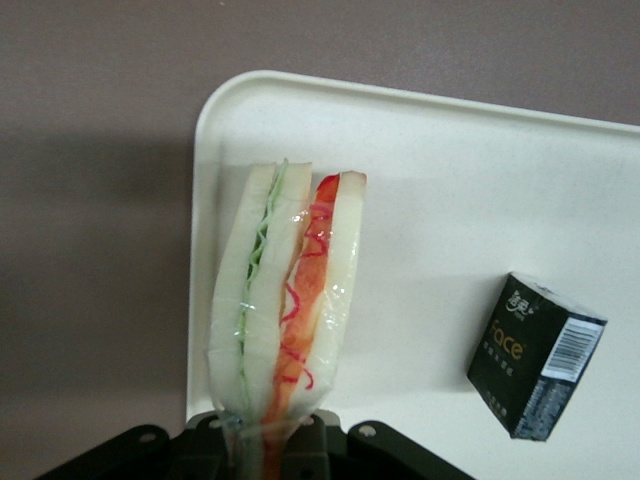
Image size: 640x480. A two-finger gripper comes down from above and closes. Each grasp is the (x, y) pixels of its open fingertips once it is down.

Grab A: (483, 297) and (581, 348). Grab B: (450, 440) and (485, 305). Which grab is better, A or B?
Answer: A

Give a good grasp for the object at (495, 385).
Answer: [[487, 413], [536, 274]]

